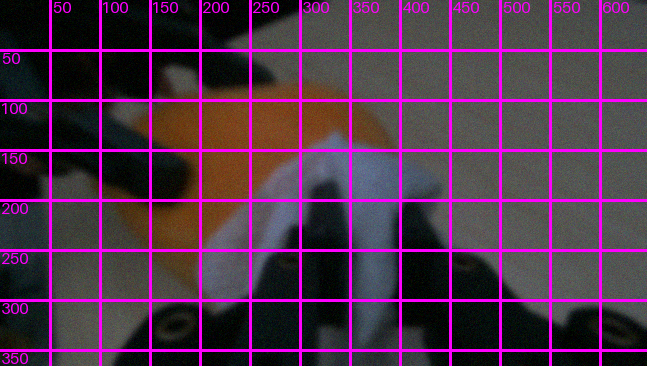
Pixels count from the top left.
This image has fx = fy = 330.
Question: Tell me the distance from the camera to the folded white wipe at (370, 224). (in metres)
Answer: 0.081 m.

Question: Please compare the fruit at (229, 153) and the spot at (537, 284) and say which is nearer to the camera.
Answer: The fruit at (229, 153).

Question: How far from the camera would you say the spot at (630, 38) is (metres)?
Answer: 0.312 m.

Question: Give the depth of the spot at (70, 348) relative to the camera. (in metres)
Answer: 0.181 m.

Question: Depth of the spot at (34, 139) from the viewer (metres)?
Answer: 0.105 m.

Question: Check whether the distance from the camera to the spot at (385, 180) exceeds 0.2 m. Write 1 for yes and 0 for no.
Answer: 0

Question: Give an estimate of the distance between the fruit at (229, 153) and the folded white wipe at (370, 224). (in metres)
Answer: 0.059 m.

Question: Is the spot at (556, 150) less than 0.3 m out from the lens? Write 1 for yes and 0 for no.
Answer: 1

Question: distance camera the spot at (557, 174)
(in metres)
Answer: 0.212 m.

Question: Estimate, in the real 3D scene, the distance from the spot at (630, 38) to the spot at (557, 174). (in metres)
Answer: 0.215 m.

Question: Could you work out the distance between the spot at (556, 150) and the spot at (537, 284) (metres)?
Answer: 0.110 m.

